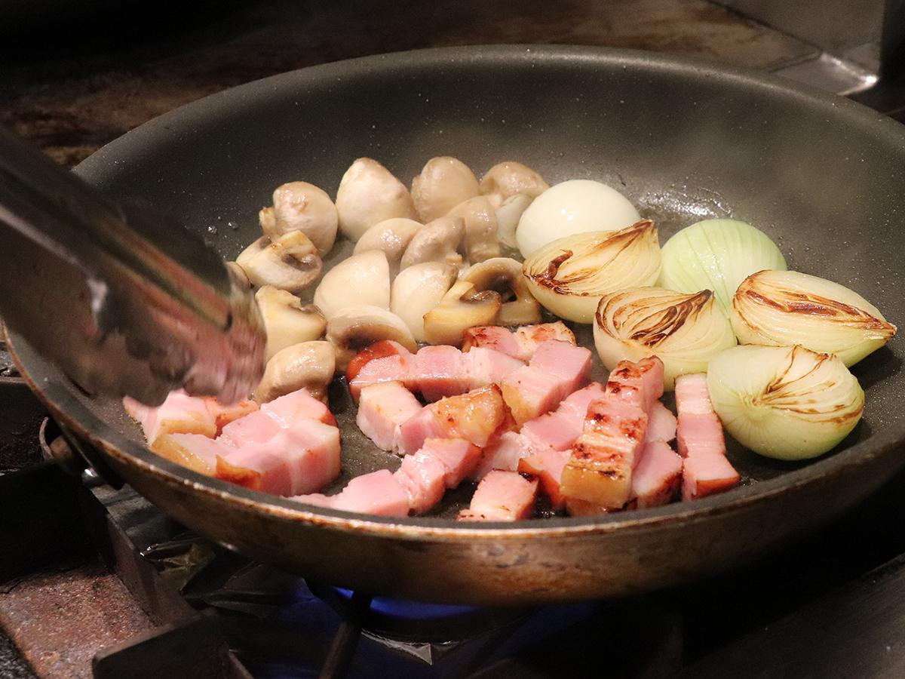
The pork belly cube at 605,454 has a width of 1.8cm.
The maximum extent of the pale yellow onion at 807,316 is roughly 5.4cm.
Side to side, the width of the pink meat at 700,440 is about 1.4cm.
